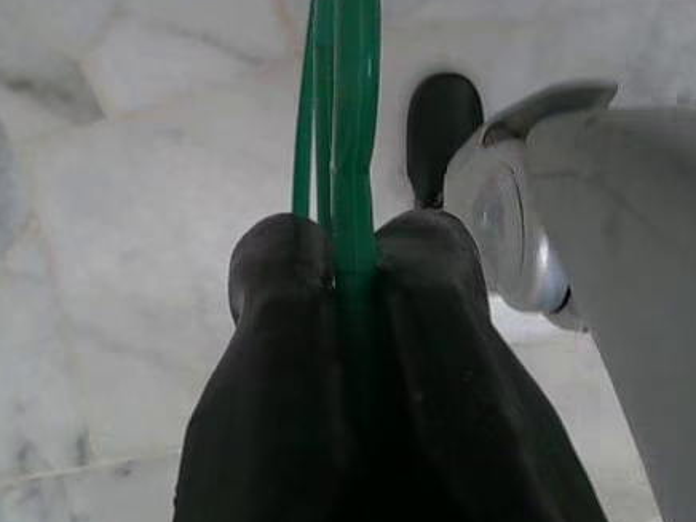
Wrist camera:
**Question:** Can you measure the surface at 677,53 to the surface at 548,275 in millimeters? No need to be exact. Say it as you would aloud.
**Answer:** four hundred twenty-one millimetres

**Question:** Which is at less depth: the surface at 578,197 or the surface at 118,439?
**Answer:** the surface at 578,197

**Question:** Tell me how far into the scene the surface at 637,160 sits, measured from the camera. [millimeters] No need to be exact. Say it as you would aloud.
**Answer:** one hundred ninety-seven millimetres

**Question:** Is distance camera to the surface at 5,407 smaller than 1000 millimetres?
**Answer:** yes

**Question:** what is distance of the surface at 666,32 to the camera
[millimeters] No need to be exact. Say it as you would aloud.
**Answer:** five hundred eighty-four millimetres

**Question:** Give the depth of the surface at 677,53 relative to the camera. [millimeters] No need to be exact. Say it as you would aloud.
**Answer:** five hundred ninety-two millimetres

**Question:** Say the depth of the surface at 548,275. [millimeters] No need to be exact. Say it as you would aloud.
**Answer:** two hundred eighty-four millimetres

